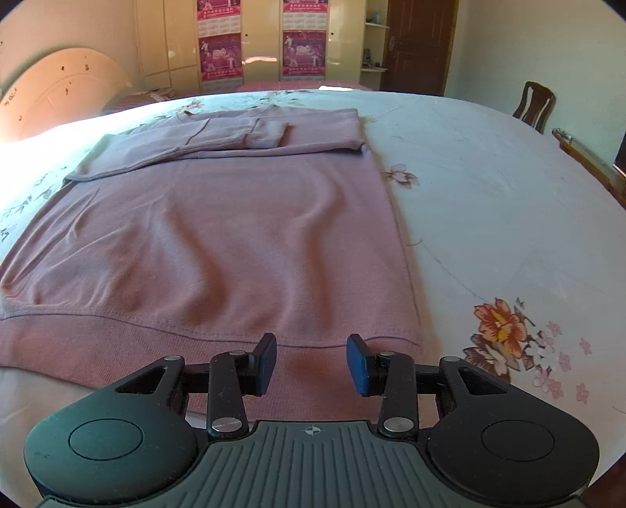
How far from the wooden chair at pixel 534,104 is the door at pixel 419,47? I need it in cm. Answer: 151.7
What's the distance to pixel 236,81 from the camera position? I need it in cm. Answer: 220.0
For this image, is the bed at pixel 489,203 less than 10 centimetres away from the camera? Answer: no
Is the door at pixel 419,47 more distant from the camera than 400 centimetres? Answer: no
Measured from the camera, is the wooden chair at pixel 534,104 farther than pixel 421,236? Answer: yes
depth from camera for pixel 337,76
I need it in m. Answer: 2.302
